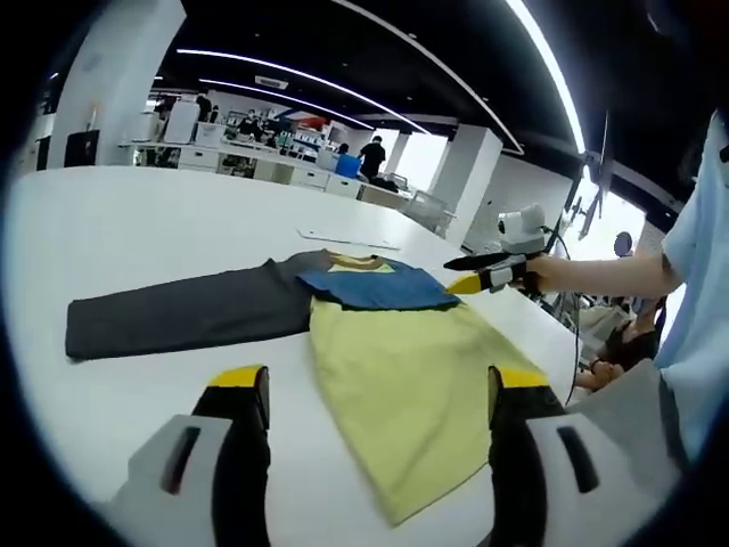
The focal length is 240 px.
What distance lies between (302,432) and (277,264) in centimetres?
26.2

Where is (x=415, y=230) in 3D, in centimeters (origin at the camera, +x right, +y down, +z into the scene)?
(17.2, -16.1, 102.6)

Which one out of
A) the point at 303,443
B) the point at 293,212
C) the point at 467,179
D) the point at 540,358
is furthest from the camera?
the point at 467,179

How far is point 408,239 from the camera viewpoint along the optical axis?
2.738 feet

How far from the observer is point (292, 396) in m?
0.18

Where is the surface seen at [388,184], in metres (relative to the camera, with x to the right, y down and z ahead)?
(0.176, -1.089, 2.996)

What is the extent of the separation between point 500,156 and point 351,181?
13.333 ft

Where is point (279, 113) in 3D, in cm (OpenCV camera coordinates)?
(-257.9, -415.0, 511.1)

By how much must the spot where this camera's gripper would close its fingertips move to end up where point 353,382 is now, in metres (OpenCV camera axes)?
(-0.019, 0.062, 0.092)

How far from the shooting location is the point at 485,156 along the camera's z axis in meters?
3.94

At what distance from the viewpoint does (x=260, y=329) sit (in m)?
0.23

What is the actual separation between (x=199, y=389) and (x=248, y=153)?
2609 mm

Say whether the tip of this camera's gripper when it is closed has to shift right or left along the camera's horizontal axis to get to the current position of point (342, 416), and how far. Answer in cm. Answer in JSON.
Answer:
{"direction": "left", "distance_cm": 2.6}

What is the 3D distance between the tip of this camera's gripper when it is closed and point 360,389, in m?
0.11

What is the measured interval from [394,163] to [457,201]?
2.46 metres

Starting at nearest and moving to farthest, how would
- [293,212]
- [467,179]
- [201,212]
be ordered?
[201,212] < [293,212] < [467,179]

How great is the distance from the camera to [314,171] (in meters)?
2.27

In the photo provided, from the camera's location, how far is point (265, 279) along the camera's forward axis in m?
0.32

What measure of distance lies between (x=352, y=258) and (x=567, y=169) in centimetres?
526.5

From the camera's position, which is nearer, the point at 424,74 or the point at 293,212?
the point at 293,212

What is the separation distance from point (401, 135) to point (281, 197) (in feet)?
19.79

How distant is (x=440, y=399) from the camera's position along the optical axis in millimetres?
229

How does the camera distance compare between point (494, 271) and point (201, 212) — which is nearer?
point (494, 271)

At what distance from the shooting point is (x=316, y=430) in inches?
6.20

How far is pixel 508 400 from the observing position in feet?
0.25

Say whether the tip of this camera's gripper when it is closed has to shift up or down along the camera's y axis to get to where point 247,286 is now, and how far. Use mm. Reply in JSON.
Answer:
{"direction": "up", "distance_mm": 25}

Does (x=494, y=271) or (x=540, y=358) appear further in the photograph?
(x=540, y=358)
